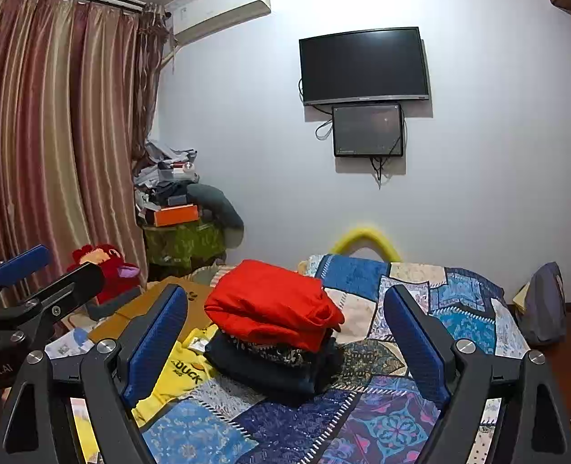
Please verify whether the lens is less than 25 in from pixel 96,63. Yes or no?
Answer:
no
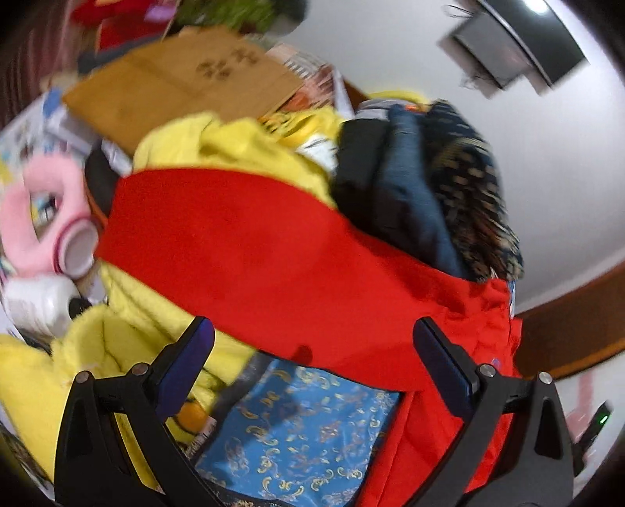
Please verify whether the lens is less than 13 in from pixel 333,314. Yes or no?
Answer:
yes
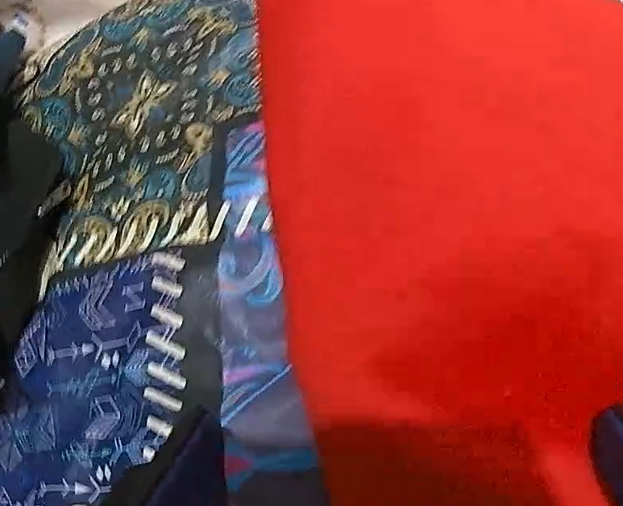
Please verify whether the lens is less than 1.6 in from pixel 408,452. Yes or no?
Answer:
no
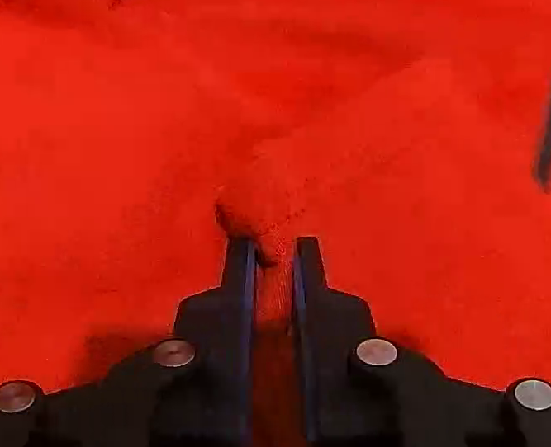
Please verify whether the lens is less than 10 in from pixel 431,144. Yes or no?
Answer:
yes
